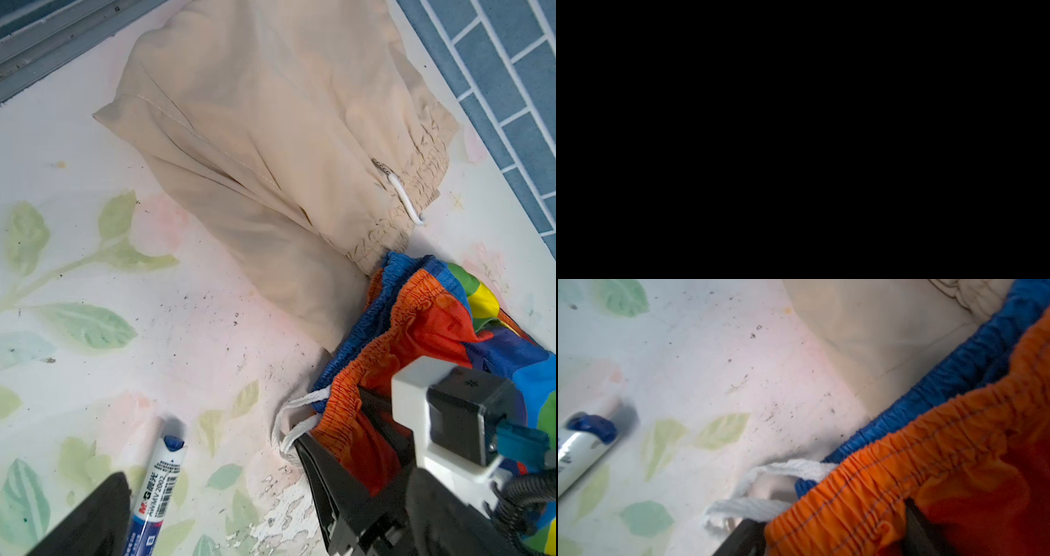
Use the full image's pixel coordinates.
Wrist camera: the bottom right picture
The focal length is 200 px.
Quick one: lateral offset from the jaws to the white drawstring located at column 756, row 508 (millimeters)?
It's 31mm left.
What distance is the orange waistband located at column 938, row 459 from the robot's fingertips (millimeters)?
55mm, roughly.
